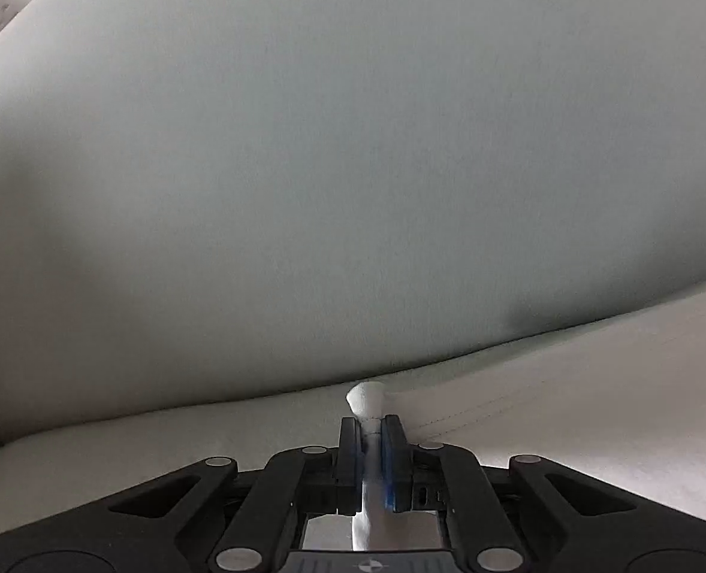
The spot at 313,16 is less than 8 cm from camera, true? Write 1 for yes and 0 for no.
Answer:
0
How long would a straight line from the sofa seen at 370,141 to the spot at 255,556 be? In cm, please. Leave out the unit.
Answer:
19.1
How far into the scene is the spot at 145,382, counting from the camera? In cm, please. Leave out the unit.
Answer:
27.7
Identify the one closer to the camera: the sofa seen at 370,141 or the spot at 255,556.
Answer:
spot at 255,556
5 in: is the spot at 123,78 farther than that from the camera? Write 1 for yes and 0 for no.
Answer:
1
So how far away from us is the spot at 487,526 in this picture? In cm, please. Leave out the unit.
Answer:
6.5
